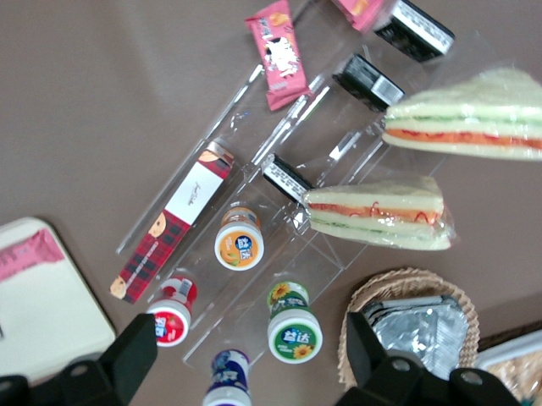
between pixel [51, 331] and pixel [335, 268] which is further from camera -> pixel [51, 331]
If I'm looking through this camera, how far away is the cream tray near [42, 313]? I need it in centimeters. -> approximately 55.5 centimetres
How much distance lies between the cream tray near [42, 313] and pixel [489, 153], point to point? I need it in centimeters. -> approximately 69.1 centimetres
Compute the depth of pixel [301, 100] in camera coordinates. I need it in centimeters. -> approximately 48.5 centimetres
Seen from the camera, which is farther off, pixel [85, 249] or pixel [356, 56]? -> pixel [85, 249]
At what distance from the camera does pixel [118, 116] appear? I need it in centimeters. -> approximately 48.3 centimetres
